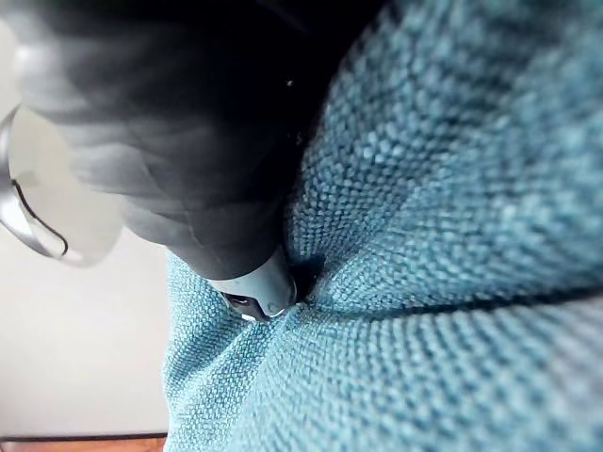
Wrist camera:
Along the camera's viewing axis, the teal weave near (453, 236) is 2 inches out.
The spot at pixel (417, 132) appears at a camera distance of 2 inches.
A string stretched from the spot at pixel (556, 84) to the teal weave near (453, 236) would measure 1 inch.
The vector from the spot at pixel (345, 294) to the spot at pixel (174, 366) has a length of 3 inches.
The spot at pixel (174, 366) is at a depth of 4 inches.
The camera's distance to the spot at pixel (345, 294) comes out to 3 inches.
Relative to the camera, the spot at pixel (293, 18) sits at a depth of 2 inches.
